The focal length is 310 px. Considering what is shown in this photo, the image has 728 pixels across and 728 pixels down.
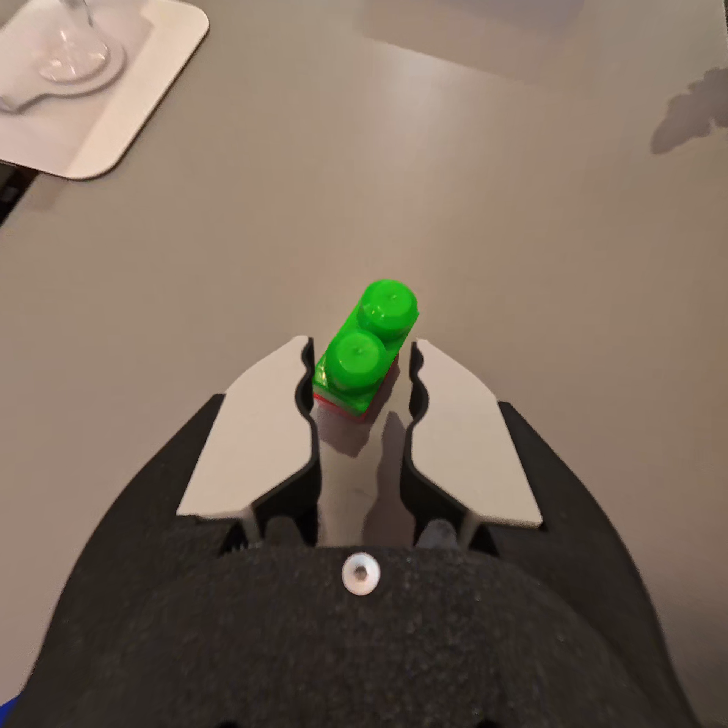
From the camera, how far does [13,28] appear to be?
0.277m

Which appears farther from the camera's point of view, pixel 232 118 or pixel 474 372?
pixel 232 118

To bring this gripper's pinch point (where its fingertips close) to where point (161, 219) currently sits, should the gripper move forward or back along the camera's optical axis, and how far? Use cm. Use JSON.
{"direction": "forward", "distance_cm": 9.3}

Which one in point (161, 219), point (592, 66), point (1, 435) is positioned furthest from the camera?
point (592, 66)

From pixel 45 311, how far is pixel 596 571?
31.5cm

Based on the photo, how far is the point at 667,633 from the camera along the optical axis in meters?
0.176

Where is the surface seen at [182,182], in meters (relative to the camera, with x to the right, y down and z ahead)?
(-0.147, -0.147, 0.248)

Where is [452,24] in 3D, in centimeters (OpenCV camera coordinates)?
(9.2, -35.4, 31.9)

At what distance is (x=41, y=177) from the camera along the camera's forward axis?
0.795ft

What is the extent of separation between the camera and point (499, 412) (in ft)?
0.289

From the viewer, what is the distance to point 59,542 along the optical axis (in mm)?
175

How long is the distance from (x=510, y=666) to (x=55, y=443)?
0.843ft

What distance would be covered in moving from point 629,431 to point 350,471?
191 mm

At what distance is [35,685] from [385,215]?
0.892 feet

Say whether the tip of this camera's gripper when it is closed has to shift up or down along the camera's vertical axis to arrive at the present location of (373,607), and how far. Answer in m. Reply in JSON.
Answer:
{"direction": "down", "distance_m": 0.046}

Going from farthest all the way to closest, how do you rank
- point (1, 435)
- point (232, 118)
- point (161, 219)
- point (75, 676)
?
point (232, 118) > point (161, 219) > point (1, 435) > point (75, 676)

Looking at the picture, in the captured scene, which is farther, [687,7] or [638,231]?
[687,7]

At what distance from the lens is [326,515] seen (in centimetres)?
18.5

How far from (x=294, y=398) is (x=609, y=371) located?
236mm

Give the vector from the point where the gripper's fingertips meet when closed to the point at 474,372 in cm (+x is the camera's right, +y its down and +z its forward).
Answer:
(7.9, 1.6, 7.2)

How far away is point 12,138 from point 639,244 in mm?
517

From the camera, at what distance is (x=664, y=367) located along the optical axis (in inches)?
8.78

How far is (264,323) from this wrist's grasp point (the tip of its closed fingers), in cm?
10.4

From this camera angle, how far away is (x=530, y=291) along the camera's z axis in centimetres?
23.6

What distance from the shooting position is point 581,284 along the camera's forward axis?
0.239m

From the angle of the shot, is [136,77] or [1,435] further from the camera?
[136,77]

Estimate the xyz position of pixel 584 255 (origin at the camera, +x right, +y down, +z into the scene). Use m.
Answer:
(0.178, -0.088, 0.247)
